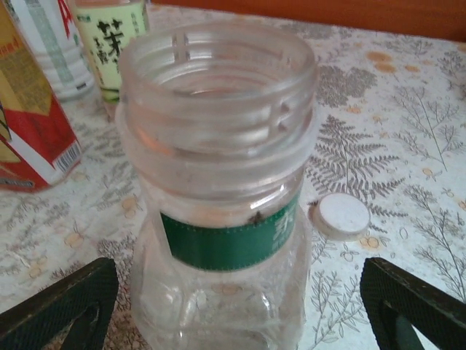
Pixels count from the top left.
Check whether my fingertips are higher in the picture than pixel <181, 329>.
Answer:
yes
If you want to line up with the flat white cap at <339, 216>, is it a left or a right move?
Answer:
right
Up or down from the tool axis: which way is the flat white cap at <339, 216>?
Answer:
down
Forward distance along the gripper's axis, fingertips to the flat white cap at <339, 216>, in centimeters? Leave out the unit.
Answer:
10.3
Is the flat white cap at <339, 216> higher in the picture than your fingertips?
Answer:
yes
